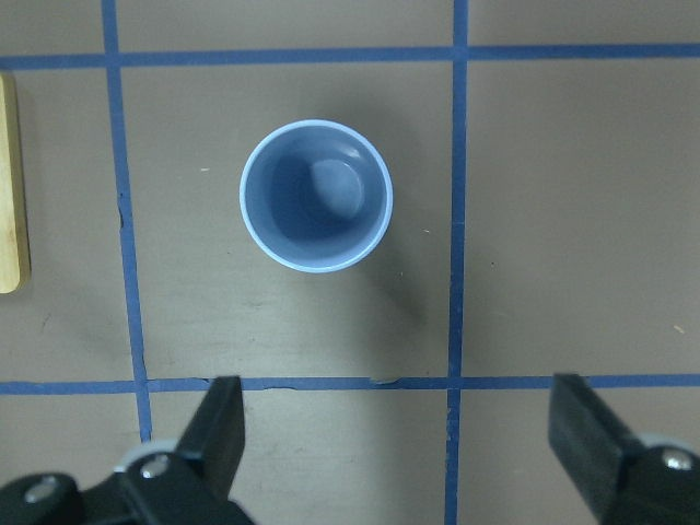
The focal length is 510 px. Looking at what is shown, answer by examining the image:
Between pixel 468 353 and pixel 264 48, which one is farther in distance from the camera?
pixel 468 353

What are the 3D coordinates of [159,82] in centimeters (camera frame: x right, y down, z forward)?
(-13.7, -12.2, 35.1)

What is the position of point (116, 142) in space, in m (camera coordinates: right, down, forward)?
(-0.170, -0.083, 0.359)

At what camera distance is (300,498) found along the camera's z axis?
1.322 feet

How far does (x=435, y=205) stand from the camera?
1.190 ft

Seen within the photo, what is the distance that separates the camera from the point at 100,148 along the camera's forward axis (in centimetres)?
36.0

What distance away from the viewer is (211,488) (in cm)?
10.5

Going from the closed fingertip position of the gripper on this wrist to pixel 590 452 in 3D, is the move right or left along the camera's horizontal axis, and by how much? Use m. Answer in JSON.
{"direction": "right", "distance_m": 0.042}

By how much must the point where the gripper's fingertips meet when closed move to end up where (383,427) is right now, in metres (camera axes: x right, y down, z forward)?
(0.007, 0.089, 0.233)

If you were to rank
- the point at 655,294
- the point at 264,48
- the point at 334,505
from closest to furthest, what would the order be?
the point at 264,48 < the point at 655,294 < the point at 334,505

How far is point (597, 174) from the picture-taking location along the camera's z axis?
358mm

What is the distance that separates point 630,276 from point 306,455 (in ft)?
0.907

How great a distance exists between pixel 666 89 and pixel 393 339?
0.842ft

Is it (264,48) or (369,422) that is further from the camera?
(369,422)

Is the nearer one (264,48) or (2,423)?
(264,48)

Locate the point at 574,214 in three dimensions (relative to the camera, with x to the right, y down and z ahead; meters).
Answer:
(0.153, -0.032, 0.363)

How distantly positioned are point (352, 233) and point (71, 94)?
0.716ft

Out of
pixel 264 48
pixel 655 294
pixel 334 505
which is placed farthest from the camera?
pixel 334 505

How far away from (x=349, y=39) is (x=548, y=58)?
0.135m

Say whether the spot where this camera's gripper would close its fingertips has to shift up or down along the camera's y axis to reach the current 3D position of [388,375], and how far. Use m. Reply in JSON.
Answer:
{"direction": "down", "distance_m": 0.048}

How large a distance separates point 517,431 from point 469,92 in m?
0.253

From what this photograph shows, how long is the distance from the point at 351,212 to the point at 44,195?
0.725 feet

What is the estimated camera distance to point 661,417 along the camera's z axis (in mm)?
388

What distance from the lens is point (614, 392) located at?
385 millimetres

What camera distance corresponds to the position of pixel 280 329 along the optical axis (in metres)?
0.380

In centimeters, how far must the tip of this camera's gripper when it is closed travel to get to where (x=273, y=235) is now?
15.4

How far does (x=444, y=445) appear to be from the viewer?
0.394m
